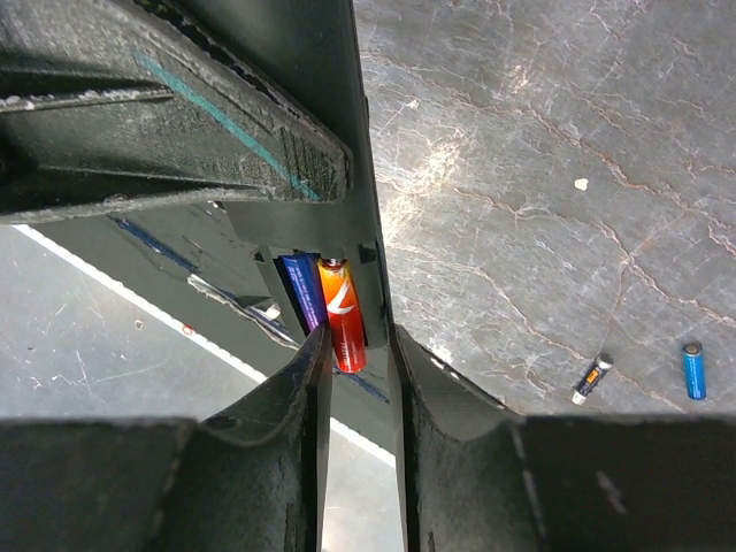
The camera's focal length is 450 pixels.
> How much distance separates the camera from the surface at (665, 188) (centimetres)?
23.0 centimetres or so.
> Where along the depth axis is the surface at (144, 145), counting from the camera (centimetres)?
I'd say 8.8 centimetres.
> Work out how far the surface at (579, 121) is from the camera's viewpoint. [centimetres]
I'd say 22.0 centimetres.
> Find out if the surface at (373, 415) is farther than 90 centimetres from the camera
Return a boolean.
False
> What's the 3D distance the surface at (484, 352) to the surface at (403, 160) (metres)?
They're about 0.149 metres apart.
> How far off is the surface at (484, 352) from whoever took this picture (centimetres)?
Around 31.6 centimetres.
